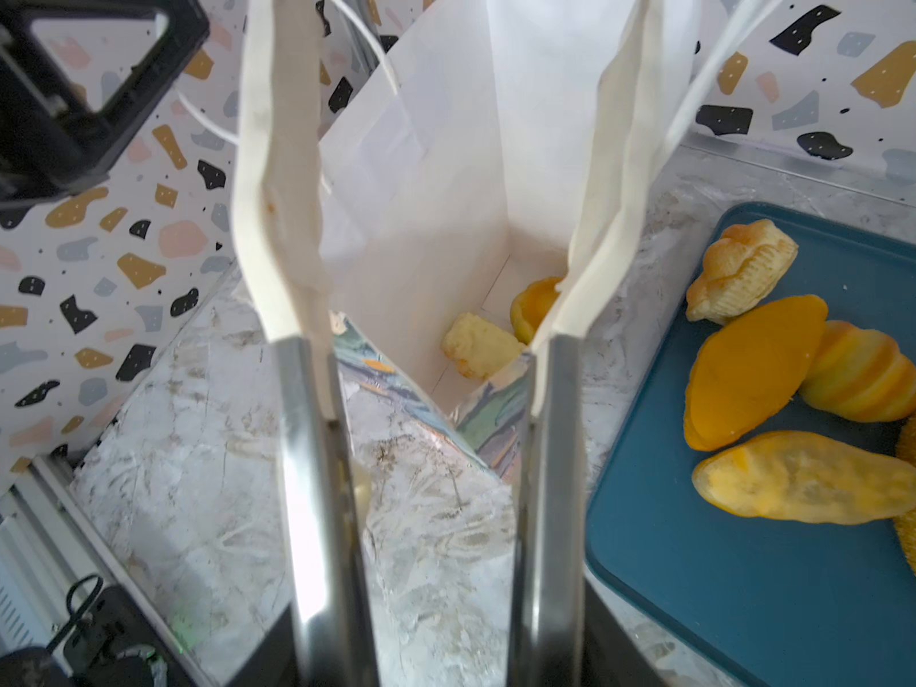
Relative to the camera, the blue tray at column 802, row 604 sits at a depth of 0.284 metres.
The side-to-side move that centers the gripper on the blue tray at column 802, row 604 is 0.267 metres to the right.
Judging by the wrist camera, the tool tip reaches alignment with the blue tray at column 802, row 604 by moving down.
